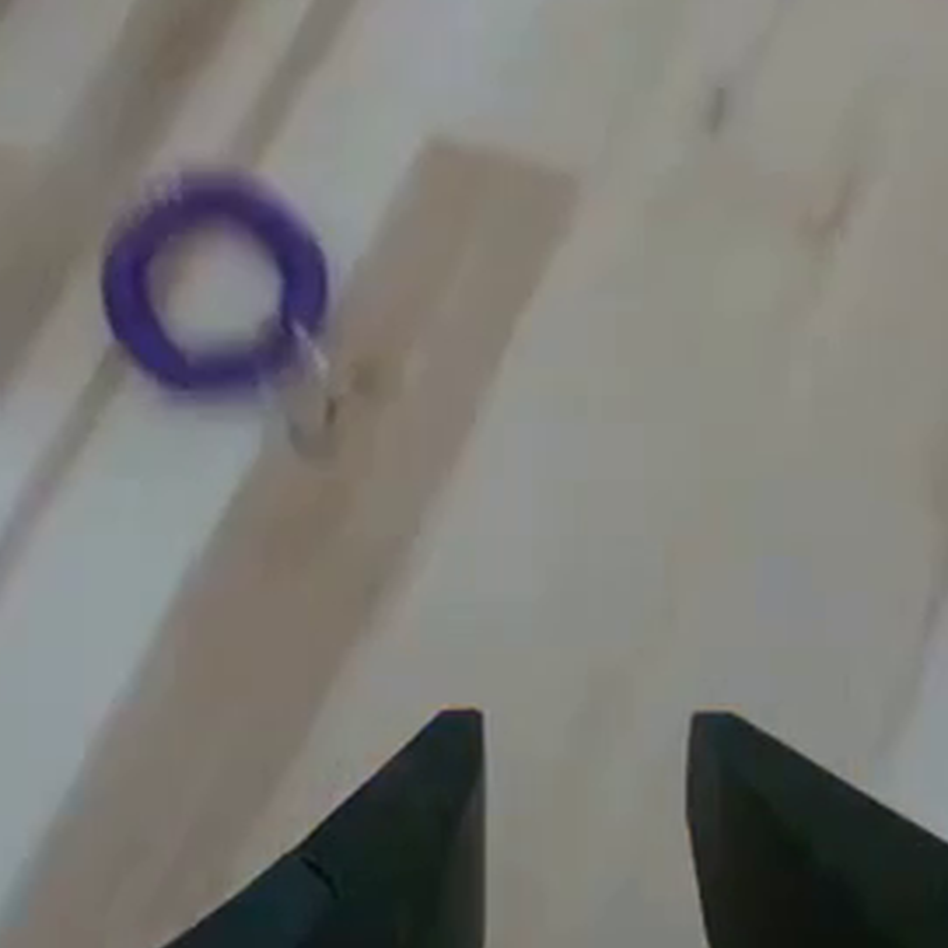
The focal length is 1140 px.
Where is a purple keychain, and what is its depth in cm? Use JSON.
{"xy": [253, 369], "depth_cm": 23.5}
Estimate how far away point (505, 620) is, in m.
0.211
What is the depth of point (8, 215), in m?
0.259
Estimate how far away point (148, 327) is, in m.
0.241
